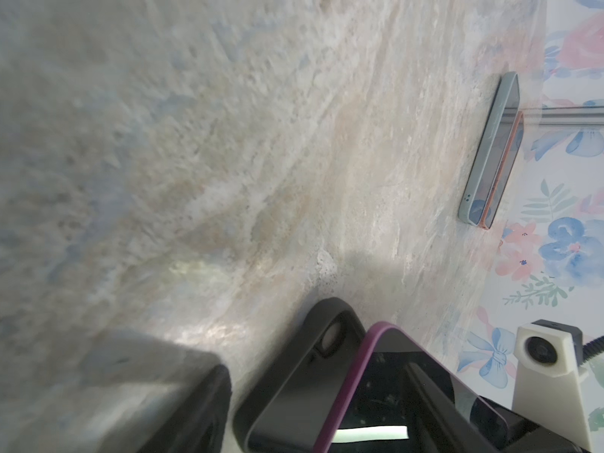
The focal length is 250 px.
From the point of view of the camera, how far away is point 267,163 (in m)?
0.088

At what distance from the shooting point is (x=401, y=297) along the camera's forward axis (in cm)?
21.1

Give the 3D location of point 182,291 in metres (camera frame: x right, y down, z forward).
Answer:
(-0.036, 0.019, 0.079)

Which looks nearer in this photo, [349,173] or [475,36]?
[349,173]

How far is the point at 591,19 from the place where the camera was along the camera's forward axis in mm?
359

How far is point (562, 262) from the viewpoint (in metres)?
0.564

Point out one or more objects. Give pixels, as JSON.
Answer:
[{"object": "orange-rimmed phone", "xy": [507, 163]}]

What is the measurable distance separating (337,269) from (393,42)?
108 mm

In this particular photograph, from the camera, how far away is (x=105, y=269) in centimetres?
6.4

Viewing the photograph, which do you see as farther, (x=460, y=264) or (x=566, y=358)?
(x=460, y=264)

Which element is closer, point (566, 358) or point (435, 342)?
point (566, 358)

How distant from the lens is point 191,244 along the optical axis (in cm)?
7.7

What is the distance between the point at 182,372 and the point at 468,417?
0.167 meters

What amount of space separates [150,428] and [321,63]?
0.129 m

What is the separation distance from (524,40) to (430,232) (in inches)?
10.40

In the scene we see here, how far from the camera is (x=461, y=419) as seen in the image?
6.3 centimetres

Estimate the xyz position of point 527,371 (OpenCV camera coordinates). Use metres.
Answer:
(0.195, 0.116, 0.204)

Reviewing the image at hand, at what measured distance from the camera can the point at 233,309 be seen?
0.094 meters
